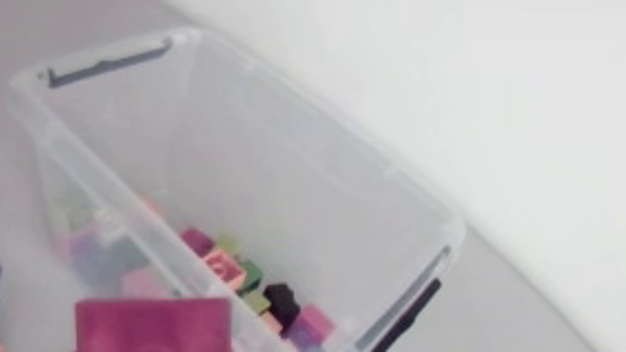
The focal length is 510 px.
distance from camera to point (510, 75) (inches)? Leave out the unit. 22.7
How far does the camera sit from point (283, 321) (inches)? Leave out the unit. 16.0
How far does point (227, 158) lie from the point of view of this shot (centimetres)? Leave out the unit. 45.8
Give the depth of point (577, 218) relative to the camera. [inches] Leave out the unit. 22.6
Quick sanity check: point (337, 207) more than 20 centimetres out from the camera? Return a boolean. true
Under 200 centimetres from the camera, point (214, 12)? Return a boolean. true
